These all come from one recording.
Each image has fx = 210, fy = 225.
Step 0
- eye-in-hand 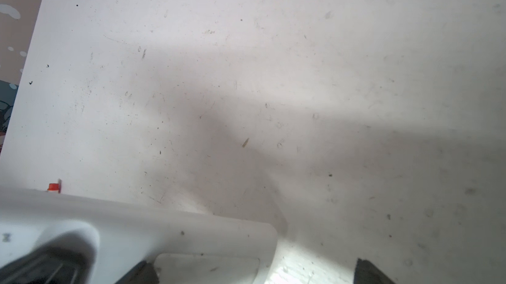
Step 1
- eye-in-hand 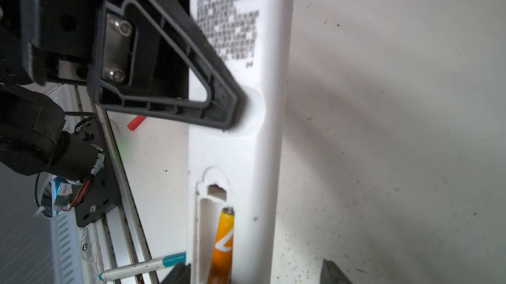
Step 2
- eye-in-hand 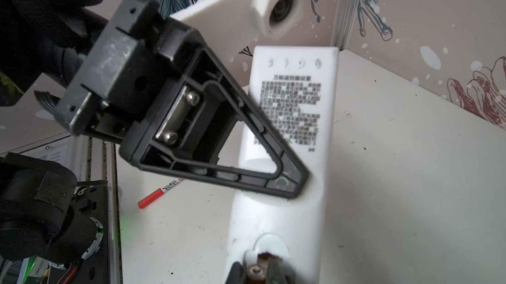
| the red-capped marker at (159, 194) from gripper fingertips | 31.4 cm |
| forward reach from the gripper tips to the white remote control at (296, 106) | 4.6 cm |
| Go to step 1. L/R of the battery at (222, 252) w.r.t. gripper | left |
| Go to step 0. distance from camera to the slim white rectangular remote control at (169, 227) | 9.9 cm |
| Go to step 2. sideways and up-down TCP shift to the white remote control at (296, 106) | 2.3 cm to the right and 5.9 cm up |
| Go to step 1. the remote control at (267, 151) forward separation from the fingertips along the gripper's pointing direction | 1.4 cm |
